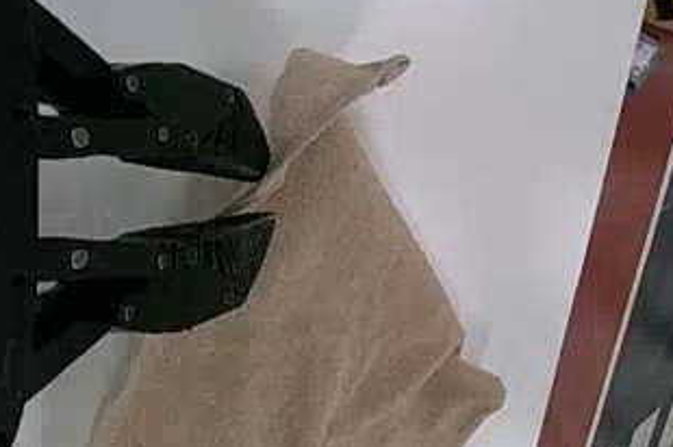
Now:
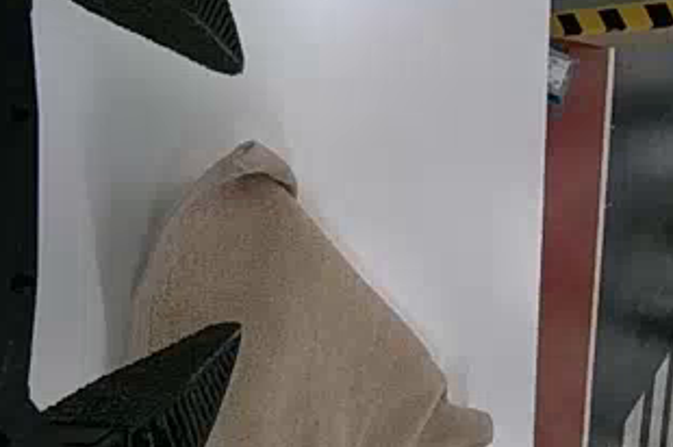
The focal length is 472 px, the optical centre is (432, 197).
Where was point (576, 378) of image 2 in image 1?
[594, 377]
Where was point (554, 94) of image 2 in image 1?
[633, 81]
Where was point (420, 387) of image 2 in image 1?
[434, 335]
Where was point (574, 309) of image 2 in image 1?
[606, 308]
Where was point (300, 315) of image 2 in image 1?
[318, 225]
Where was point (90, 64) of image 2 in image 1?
out of view
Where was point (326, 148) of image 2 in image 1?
[378, 47]
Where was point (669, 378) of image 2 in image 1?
out of view
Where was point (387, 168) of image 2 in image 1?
[442, 87]
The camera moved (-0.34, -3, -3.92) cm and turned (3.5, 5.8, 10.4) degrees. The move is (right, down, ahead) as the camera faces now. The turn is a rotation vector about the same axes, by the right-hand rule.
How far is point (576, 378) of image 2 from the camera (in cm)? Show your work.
In image 1: (594, 377)
Lens distortion: small
With the camera's turn undone = (594, 377) rotated by (-3.5, -5.8, -10.4) degrees = (577, 376)
Shift in y = 376 − 378 = -2 px, too small to triangulate
Depth ≈ 308.1 cm
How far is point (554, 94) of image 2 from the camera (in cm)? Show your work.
In image 1: (633, 81)
Lens distortion: small
With the camera's turn undone = (633, 81) rotated by (-3.5, -5.8, -10.4) degrees = (556, 86)
Shift in y = 86 − 94 = -8 px, too small to triangulate
Depth ≈ 207.3 cm
